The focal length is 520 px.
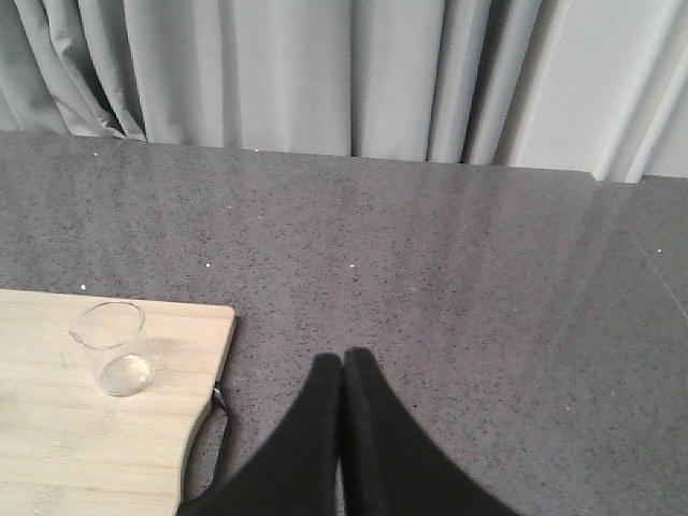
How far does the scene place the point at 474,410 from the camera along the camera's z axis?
1.446 feet

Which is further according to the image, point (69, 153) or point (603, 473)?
point (69, 153)

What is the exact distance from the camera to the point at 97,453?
1.218 ft

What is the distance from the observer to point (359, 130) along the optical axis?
2.477 feet

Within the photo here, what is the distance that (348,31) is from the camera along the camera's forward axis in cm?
66.8

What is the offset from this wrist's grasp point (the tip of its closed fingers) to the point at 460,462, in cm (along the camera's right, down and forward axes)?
(8.5, 13.3, 28.6)

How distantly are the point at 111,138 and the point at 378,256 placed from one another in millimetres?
439

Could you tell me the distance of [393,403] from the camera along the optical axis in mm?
91

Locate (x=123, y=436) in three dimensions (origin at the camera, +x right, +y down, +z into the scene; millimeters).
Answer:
(-162, 137, 382)

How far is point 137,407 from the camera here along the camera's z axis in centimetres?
40.1

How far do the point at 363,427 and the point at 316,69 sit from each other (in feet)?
2.155

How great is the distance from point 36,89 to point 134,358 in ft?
1.587

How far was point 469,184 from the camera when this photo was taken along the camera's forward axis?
72.3cm

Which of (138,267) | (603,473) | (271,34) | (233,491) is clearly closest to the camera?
(233,491)

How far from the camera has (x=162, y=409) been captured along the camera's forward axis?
0.401 meters

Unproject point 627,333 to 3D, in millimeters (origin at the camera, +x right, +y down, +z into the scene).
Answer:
(274, 86, 521)

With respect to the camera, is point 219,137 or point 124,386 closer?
point 124,386

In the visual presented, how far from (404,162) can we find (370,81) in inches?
4.87

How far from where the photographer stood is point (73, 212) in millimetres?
616

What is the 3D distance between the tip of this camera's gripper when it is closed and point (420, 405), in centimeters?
34.4

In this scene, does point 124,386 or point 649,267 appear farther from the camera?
point 649,267

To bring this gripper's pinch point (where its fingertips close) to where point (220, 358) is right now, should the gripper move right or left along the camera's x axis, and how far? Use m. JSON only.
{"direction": "left", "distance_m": 0.107}

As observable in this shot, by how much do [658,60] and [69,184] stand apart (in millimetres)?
746

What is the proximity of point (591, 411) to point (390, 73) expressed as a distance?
18.44 inches

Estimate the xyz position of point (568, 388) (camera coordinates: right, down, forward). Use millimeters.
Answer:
(193, 125, 465)

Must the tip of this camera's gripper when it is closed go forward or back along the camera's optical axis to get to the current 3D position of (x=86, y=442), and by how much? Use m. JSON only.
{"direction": "forward", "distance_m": 0.260}

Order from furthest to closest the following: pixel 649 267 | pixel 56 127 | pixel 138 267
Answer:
pixel 56 127 > pixel 649 267 > pixel 138 267
